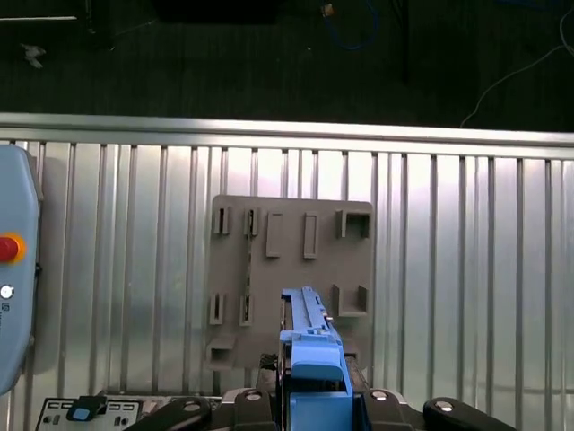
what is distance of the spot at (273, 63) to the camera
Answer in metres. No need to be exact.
The spot at (273, 63) sits about 1.31 metres away.
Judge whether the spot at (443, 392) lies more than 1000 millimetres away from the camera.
No.
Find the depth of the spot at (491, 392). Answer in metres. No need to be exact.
0.47 metres from the camera.
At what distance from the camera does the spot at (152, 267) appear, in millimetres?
457 millimetres.
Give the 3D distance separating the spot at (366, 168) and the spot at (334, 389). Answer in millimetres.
Straight line: 383 millimetres.
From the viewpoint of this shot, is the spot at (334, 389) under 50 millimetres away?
No.
